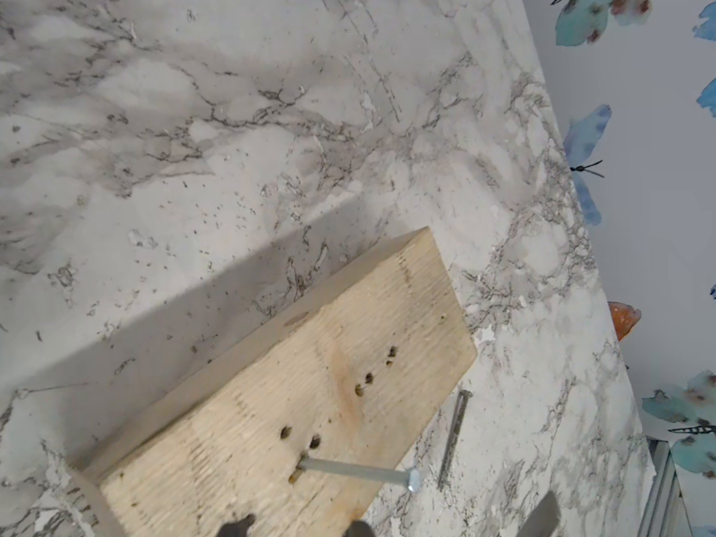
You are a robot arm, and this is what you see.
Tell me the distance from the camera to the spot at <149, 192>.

6.8 in.

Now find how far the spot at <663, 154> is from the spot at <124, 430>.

25.1 in.

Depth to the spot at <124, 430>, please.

5.6 in.

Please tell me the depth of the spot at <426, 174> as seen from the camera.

13.1 in.

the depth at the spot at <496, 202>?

16.1 in.

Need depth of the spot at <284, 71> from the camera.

9.6 in.

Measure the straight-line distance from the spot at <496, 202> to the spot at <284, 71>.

9.2 in.

